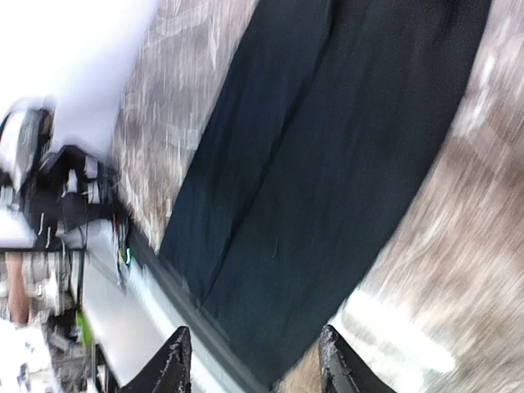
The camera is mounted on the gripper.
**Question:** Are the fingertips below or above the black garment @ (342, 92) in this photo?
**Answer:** In the photo, the fingertips are below the black garment @ (342, 92).

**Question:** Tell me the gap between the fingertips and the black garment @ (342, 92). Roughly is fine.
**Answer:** Estimated at 22 cm.

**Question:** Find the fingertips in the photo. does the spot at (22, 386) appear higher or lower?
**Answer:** The spot at (22, 386) is lower in the photo.

